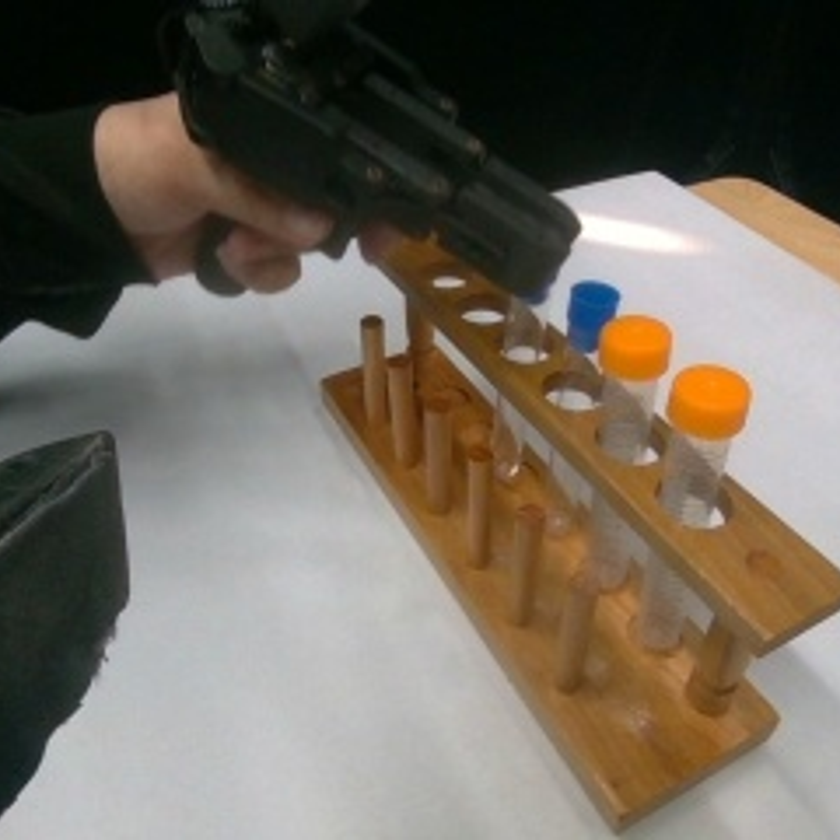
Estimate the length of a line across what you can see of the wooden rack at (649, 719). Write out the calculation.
True size ≈ 24.4 cm
Opposite edges: (349, 371), (766, 734)
Size in the image = √((766 − 349)² + (734 − 371)²) = 553 px
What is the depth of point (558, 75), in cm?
131.4
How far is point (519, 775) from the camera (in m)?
0.25
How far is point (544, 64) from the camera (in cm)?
128.9
